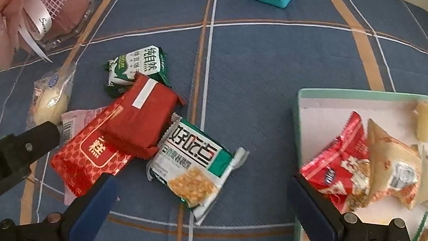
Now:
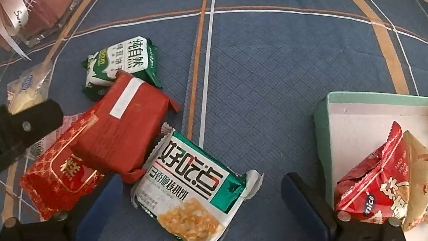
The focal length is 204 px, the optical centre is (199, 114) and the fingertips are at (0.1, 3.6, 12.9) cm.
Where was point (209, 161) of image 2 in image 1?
[207, 139]
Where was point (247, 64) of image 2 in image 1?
[238, 68]
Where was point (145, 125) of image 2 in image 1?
[159, 114]
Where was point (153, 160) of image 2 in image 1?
[165, 140]
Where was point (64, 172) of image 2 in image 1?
[91, 151]
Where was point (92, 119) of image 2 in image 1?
[118, 109]
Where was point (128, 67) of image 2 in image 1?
[144, 70]
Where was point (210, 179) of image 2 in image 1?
[207, 152]
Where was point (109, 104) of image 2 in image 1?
[131, 98]
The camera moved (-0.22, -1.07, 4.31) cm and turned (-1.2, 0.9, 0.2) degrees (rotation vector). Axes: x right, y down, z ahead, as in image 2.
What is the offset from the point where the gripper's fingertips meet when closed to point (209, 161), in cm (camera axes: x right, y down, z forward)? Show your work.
In image 1: (207, 139)
Lens distortion: small
With the camera's turn undone = (207, 139) rotated by (1.2, -0.9, -0.2) degrees = (204, 135)
Shift in y = 135 - 161 = -26 px
Pixels from centre = 135 - 114 = 21 px
Depth = (focal length · move down - pixels from centre · move ahead) / shift = (204 · (-1.07) - 21 · 4.31) / (-26) = (-218.28 - 90.51) / (-26) = -308.79 / (-26) = 11.9 cm
Right of the camera = (x - centre x) · depth / focal length = (209 - 199) · 11.9 / 204 = 0.6 cm
Down from the camera = (y - centre y) · depth / focal length = (161 - 114) · 11.9 / 204 = 2.7 cm
From the fingertips = (right, down, depth) - fingertips = (0.6, 2.7, 11.9) - (0.1, 3.6, 12.9) = (0.5, -0.9, -1.0) cm
If I closed now, would that point be between the fingertips? maybe
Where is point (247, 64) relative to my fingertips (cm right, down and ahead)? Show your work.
In image 1: (238, 68)
Lens distortion: small
With the camera's turn undone = (238, 68) rotated by (1.2, -0.9, -0.2) degrees = (235, 63)
Shift in x = 235 - 247 = -12 px
Pixels from centre = 235 - 199 = 36 px
Depth = (focal length · move right - pixels from centre · move ahead) / shift = (204 · (-0.22) - 36 · 4.31) / (-12) = (-44.88 - 155.16) / (-12) = -200.04 / (-12) = 16.7 cm
Right of the camera ≈ 4.0 cm
Down from the camera ≈ -4.3 cm
From the fingertips = (right, down, depth) - fingertips = (4.0, -4.3, 16.7) - (0.1, 3.6, 12.9) = (3.9, -7.9, 3.8) cm
If I closed now, would that point be between the fingertips? no
